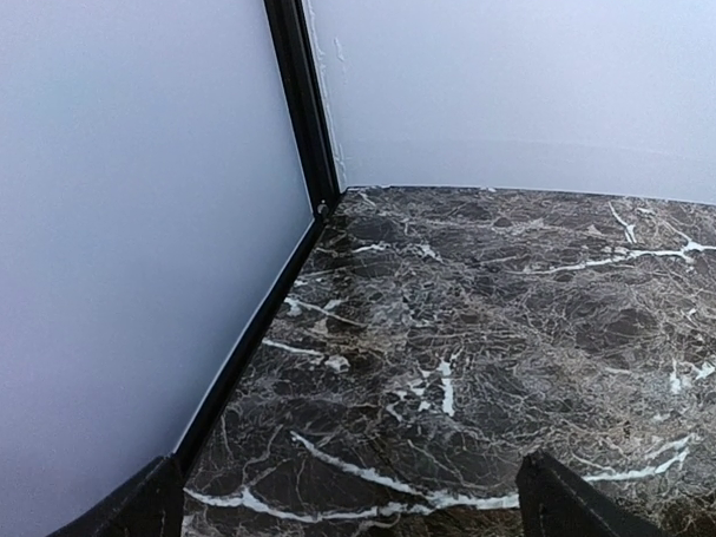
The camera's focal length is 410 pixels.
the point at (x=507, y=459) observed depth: 18.4 cm
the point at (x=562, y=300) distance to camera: 26.5 cm
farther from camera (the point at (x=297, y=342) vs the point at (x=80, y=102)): the point at (x=297, y=342)
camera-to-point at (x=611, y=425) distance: 18.3 cm
